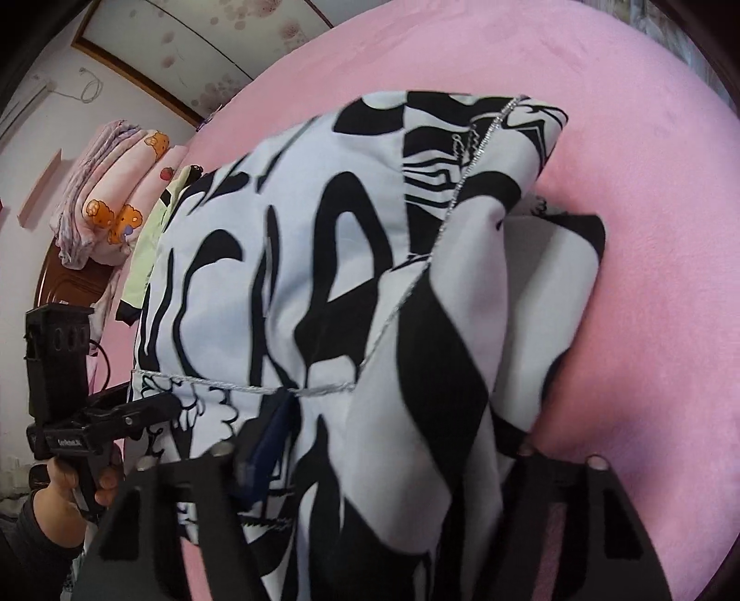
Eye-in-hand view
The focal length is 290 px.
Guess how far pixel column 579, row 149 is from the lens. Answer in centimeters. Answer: 10.2 centimeters.
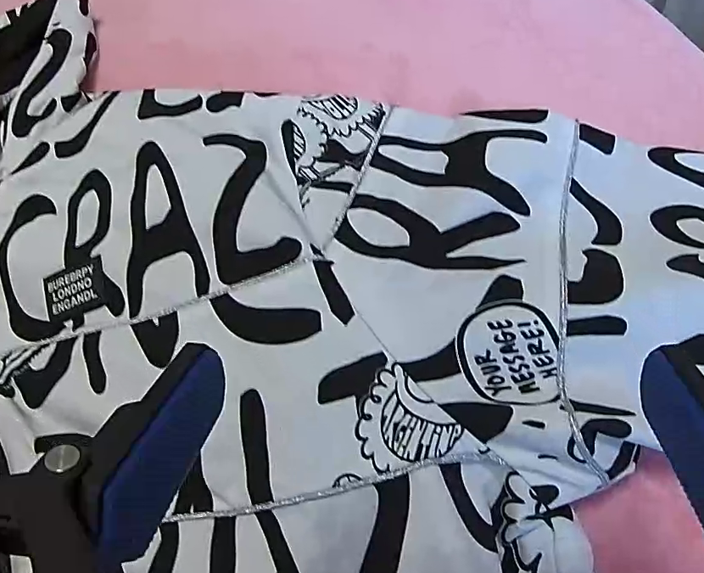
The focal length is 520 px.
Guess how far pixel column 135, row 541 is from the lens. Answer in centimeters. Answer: 7.4 centimeters.
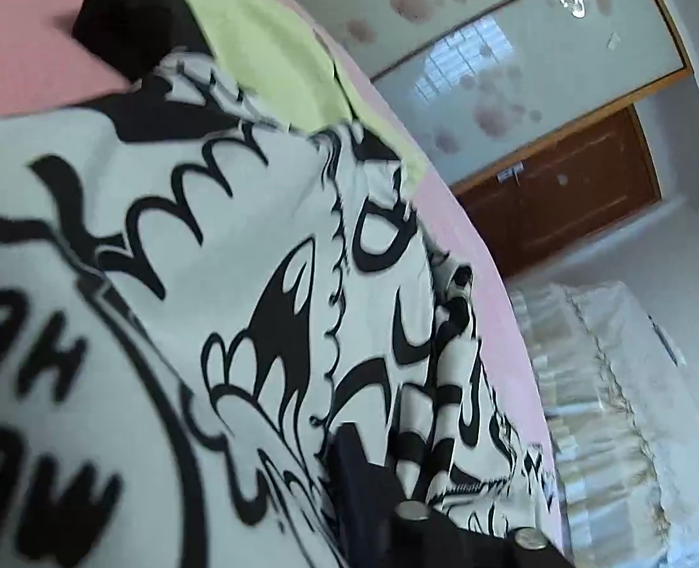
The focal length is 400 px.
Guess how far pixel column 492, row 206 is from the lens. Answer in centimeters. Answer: 273.7 centimeters.
